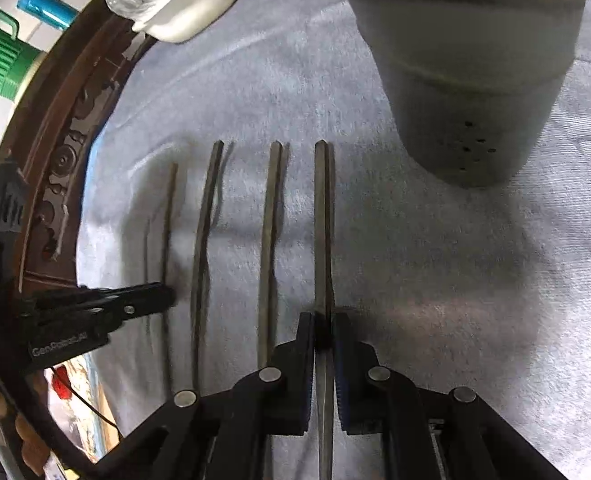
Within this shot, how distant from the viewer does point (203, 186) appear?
0.624 ft

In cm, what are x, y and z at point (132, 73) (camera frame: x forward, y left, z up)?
(40.5, 33.3, 33.2)

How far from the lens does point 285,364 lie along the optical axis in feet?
0.282

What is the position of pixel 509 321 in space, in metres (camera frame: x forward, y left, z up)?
(0.086, -0.088, -0.034)

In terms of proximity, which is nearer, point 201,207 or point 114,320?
point 114,320

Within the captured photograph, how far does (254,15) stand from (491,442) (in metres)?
0.377

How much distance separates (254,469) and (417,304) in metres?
0.091

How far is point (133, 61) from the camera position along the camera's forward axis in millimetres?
416

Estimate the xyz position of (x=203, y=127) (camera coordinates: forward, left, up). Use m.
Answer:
(0.210, 0.078, 0.094)

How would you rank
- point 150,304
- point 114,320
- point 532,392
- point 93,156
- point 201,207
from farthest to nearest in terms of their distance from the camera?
point 93,156 → point 201,207 → point 150,304 → point 114,320 → point 532,392

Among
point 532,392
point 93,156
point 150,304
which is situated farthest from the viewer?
point 93,156

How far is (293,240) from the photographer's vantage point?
0.470 feet

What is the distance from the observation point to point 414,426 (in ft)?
0.168

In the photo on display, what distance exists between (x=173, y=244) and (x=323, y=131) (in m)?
0.132

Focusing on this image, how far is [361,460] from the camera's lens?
0.100 m

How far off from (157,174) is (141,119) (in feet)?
0.448

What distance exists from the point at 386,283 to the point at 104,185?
0.372 m

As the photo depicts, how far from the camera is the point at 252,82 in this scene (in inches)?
7.69

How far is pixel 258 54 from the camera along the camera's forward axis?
20.4 cm

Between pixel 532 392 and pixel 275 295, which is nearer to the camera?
pixel 532 392

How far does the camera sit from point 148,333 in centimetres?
19.1

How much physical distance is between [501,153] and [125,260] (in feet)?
0.945
